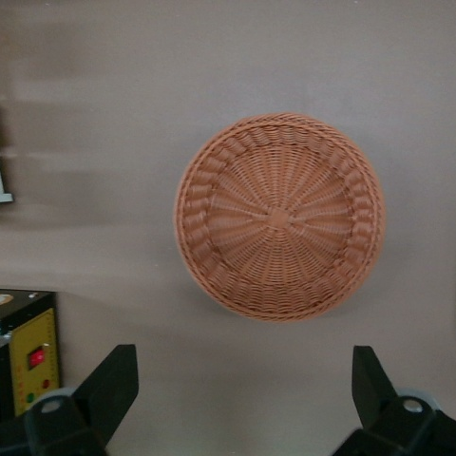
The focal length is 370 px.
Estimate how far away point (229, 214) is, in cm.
56.0
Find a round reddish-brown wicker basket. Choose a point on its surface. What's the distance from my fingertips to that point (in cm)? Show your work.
Where the fingertips would meet: at (247, 351), depth ≈ 16.3 cm
Round reddish-brown wicker basket: at (279, 204), depth ≈ 55.3 cm
Ahead = object depth - fingertip depth = 55.3 - 16.3 = 39.0 cm
Right of the fingertips ≈ 1.9 cm
Down from the fingertips ≈ -9.5 cm
Total distance = √(ahead² + right² + down²) = √(39.0² + 1.9² + (-9.5)²) = 40.2 cm
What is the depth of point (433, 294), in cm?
58.0
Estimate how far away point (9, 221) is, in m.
0.59
